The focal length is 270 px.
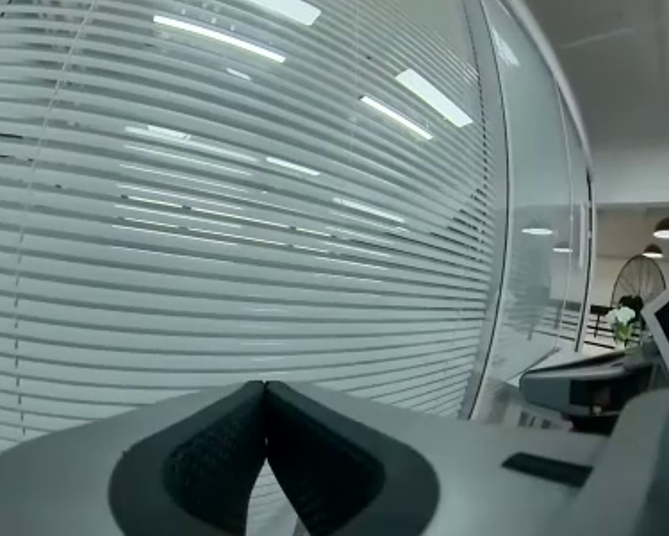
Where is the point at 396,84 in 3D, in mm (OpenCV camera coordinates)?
(105, -268, 359)

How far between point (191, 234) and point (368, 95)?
289 mm

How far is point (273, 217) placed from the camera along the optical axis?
26.3 cm

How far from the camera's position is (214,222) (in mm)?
227

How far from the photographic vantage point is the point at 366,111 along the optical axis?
1.067 feet

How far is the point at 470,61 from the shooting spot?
0.505m

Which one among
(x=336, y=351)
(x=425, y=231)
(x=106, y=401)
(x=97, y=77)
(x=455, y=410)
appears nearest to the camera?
(x=97, y=77)

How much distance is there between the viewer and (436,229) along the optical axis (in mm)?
434

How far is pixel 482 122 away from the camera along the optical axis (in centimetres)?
53.0

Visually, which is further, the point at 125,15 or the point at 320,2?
the point at 320,2

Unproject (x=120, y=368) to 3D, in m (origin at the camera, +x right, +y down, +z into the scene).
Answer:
(-0.186, 0.097, 0.186)

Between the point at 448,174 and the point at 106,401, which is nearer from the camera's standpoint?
the point at 106,401

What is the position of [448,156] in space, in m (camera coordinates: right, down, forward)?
(0.204, -0.188, 0.446)

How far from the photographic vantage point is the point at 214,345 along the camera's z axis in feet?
0.788

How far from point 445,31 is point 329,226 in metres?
0.524

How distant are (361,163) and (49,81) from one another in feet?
1.131

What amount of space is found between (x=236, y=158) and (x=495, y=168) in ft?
1.905

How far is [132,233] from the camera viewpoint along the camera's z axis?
183 millimetres

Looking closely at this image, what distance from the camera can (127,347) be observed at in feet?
0.621

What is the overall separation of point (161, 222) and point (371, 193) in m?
0.250

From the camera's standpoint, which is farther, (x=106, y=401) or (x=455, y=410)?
(x=455, y=410)

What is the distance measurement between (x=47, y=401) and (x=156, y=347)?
0.122 meters

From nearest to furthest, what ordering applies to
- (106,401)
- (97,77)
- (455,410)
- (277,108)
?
(97,77) < (106,401) < (277,108) < (455,410)
